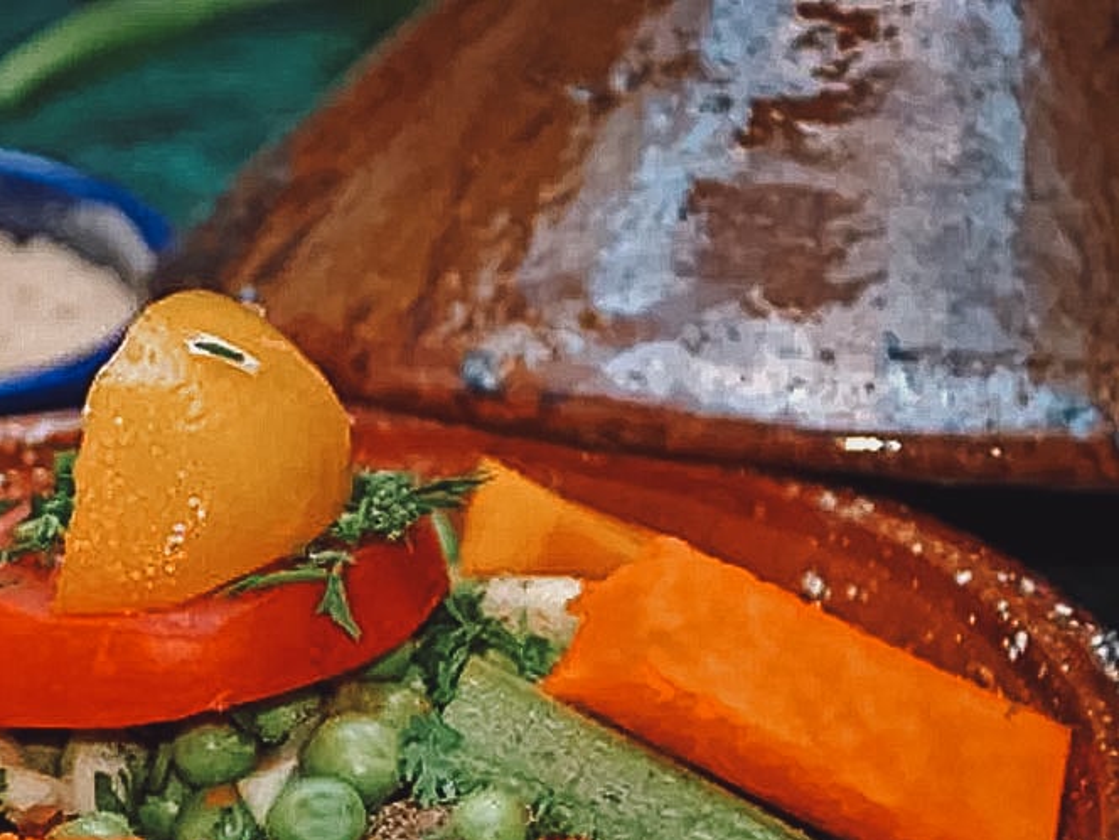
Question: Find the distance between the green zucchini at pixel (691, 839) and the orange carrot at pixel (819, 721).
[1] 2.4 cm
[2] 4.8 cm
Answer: 1

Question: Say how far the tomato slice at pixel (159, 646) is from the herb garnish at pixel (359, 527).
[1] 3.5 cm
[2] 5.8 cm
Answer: 1

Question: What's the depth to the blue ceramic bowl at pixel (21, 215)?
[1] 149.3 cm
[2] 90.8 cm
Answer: 2

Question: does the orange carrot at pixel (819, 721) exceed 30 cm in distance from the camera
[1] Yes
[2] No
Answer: 1

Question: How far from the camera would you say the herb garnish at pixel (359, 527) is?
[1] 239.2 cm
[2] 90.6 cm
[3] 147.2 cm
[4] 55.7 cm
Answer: 4

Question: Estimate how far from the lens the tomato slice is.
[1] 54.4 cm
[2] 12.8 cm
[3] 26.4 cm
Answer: 1

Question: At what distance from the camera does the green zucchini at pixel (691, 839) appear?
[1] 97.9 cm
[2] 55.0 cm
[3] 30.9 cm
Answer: 2

